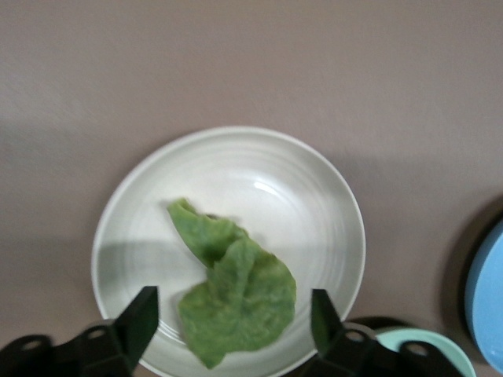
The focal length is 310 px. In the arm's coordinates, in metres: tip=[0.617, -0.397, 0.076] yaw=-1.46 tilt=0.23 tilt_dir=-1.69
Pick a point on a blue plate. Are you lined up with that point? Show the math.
Blue plate: at (484, 284)
Where the gripper would land: (223, 269)
Gap right in the picture ≈ 0.253 m
Gap up in the picture ≈ -0.048 m
Picture right, in the arm's axes = (cos(yaw), sin(yaw)) = (cos(-1.46), sin(-1.46)) = (0.111, -0.994)
Picture up, in the arm's axes = (-sin(yaw), cos(yaw)) = (0.994, 0.111)
Move = gap right · picture right + gap up · picture up = 0.253 · (0.111, -0.994) + (-0.048) · (0.994, 0.111) = (-0.020, -0.257) m
Goal = tip + move = (0.617, -0.397) + (-0.020, -0.257) = (0.597, -0.654) m
Length of the move = √((-0.020)² + (-0.257)²) = 0.258 m
Lined up (within 0.02 m)? 0.258 ≥ 0.02, so no
